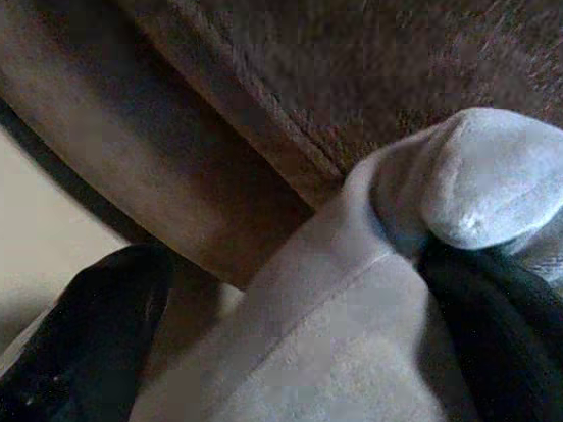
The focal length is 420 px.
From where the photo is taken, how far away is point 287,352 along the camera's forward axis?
3.24 inches

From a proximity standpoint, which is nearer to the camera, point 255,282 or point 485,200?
point 485,200

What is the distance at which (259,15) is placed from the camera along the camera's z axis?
0.099 m

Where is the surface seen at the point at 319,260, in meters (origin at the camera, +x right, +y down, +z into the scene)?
(0.008, 0.011, 0.092)

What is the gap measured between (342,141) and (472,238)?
0.048m

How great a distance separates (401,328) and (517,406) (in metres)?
0.023

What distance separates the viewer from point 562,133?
3.18 inches

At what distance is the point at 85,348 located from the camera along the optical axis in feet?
0.208

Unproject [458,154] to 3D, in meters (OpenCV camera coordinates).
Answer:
(0.034, -0.011, 0.080)

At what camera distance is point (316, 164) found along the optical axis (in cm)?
12.1

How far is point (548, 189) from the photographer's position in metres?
0.078

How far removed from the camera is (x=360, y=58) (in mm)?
99

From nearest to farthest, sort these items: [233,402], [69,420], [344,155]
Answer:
[69,420] < [233,402] < [344,155]

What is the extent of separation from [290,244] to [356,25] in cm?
5.2

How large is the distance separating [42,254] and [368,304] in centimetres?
26.5

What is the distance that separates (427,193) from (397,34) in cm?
3.7

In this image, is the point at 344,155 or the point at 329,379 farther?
the point at 344,155

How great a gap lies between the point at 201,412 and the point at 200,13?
93mm

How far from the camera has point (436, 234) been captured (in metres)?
0.085

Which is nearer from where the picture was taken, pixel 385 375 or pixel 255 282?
pixel 385 375

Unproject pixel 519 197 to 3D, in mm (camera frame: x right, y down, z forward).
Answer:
(44, -3, 78)

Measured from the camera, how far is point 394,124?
0.109 meters

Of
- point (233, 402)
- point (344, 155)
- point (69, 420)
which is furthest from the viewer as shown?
point (344, 155)
